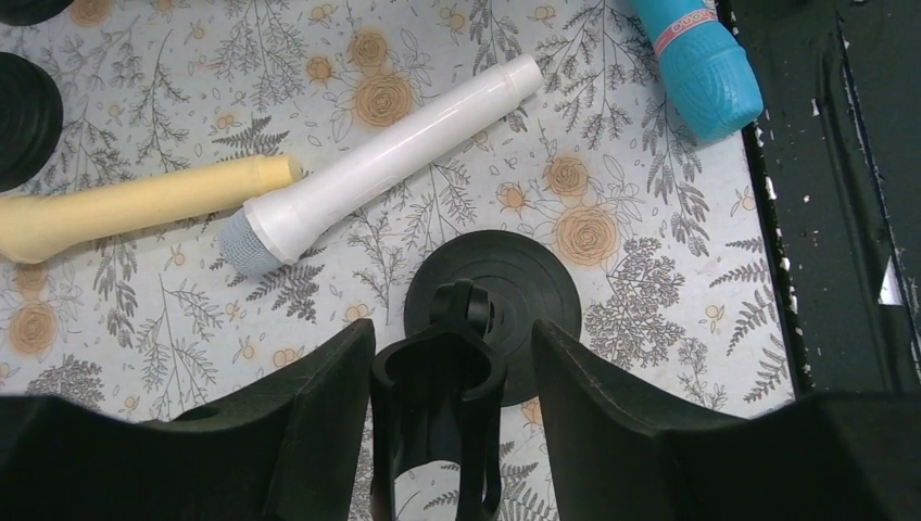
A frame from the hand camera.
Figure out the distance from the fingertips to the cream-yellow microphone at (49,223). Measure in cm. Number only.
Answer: 32.6
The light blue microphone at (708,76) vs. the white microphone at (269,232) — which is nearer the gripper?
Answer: white microphone
